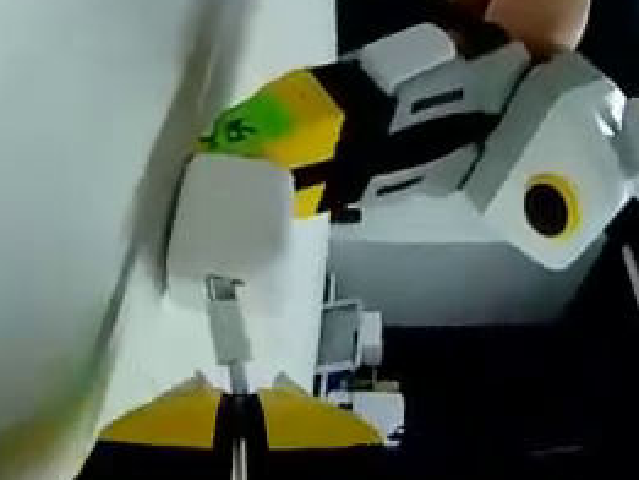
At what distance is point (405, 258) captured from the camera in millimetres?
3048

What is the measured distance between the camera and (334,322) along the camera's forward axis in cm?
265.1

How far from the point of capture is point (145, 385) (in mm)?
165

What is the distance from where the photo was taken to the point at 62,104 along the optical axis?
9.9 cm

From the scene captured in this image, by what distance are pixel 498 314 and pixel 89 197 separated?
3.686 m

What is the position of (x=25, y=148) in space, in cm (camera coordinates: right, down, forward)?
(-5.6, -1.6, 8.7)

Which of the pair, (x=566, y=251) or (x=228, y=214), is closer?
(x=228, y=214)

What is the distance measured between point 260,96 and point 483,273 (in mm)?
3157

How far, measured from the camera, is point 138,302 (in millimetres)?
156

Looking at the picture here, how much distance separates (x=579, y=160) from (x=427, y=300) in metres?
3.306

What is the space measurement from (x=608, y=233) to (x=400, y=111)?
3.254m

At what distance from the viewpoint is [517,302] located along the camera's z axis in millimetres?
3395

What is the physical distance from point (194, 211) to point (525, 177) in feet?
0.422

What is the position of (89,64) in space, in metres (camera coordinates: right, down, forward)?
(-0.054, -0.041, 0.109)

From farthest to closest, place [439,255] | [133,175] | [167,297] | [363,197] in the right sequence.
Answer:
[439,255] > [363,197] > [167,297] > [133,175]

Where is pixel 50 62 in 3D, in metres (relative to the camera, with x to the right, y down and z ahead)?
(-0.055, -0.035, 0.092)

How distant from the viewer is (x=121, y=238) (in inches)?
5.48

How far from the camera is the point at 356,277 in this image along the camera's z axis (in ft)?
10.560

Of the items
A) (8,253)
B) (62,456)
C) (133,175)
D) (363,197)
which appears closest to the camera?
(8,253)

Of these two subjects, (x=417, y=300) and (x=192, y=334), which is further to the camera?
(x=417, y=300)

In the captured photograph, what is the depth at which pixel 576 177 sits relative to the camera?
0.586 ft

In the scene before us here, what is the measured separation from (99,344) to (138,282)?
30 millimetres

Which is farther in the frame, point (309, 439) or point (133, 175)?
point (133, 175)
